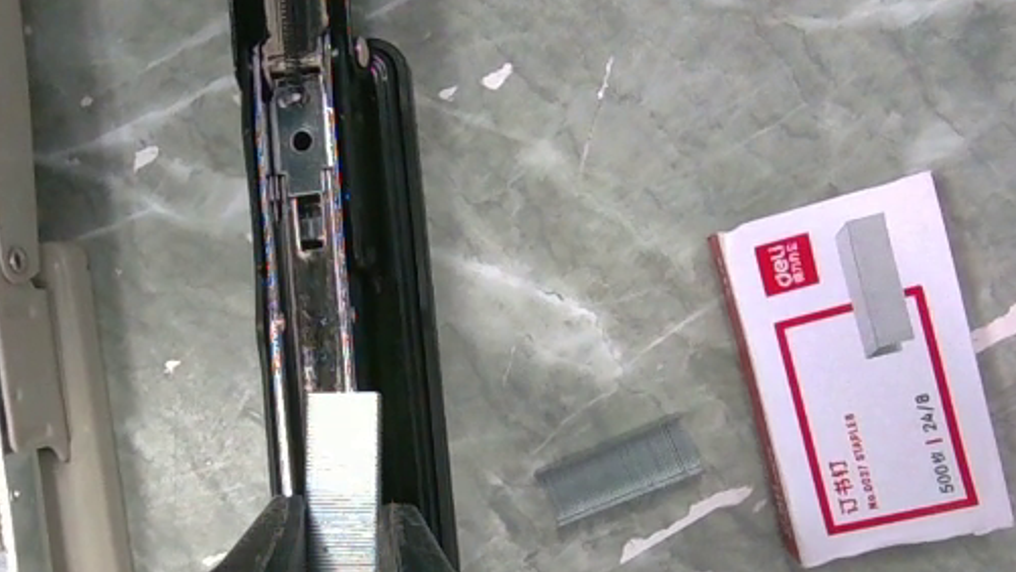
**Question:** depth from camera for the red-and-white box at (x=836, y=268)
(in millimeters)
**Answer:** In this image, the depth of the red-and-white box at (x=836, y=268) is roughly 165 mm.

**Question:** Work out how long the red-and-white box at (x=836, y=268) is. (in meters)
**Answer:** The longest measurement of the red-and-white box at (x=836, y=268) is around 0.066 m.

